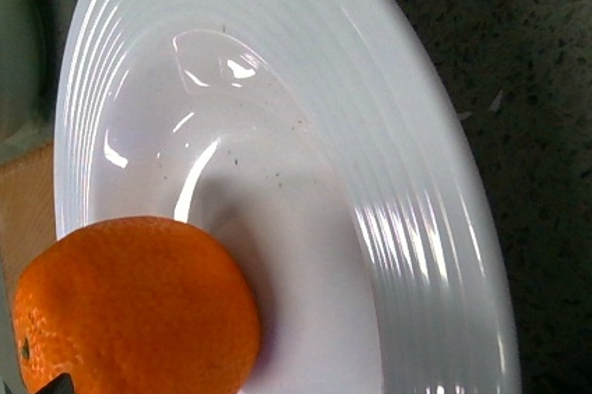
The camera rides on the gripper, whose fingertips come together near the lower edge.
Distance from the fingertips to the plate @ (x=253, y=97): 8.6 cm.
Measured sideways from the fingers, the position of the orange is 3.7 cm left.
The forward offset of the orange from the gripper's fingertips along the gripper's axis is 4.6 cm.
